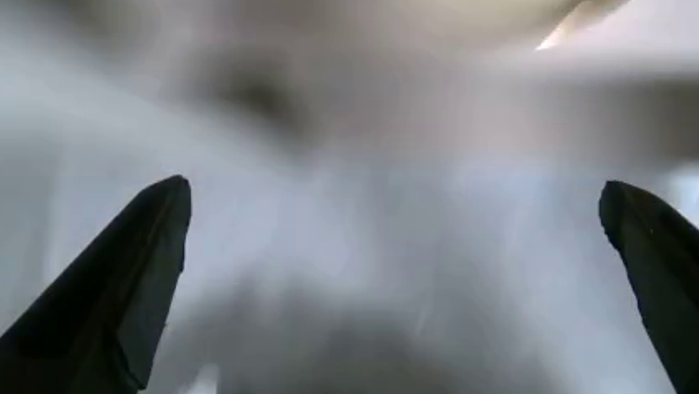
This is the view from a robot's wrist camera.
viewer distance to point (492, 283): 65cm
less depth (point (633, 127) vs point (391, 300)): Point (633, 127)
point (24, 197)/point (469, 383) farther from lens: Point (24, 197)
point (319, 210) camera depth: 72cm
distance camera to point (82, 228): 81cm
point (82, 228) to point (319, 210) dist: 37cm
